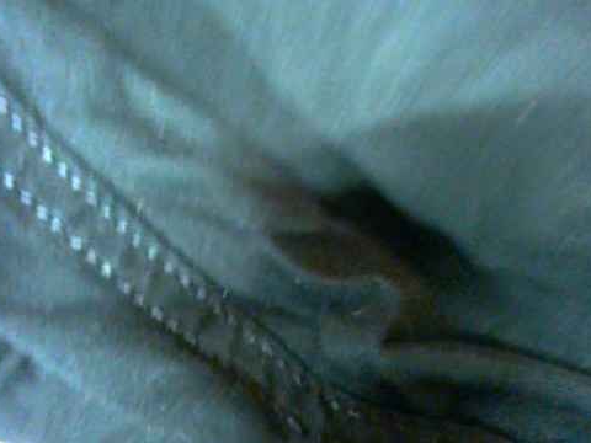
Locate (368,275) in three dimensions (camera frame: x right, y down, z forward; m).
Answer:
(0.020, 0.014, 0.107)

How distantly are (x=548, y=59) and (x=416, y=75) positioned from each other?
3.4 cm

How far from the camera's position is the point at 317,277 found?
107mm

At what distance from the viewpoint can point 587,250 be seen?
0.098m

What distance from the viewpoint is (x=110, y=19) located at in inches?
4.94

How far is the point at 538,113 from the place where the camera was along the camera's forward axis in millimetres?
101

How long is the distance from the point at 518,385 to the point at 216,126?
110mm

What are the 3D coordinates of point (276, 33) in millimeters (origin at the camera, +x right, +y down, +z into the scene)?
(-5, -55, 117)

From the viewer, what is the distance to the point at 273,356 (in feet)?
0.364

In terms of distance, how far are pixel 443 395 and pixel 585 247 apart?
0.054 m

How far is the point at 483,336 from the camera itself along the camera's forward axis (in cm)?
10.6

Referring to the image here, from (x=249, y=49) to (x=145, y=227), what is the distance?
2.38 inches

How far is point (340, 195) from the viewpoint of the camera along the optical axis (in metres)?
0.115

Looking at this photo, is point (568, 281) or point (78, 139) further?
point (78, 139)

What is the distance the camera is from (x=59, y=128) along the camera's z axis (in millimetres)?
123

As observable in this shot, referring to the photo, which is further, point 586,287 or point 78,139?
point 78,139

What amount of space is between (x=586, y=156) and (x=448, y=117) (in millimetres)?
36

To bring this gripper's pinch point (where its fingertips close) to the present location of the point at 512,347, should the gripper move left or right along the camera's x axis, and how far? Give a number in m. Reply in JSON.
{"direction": "right", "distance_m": 0.053}

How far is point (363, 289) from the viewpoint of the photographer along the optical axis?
0.107 metres

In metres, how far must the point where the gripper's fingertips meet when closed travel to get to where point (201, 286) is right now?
0.041

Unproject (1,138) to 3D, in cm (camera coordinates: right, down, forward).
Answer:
(-8.9, -2.5, 12.5)

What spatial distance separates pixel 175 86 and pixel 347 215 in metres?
0.065

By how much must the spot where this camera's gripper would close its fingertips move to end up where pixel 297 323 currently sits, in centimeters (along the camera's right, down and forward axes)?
(-0.5, -0.6, 1.8)
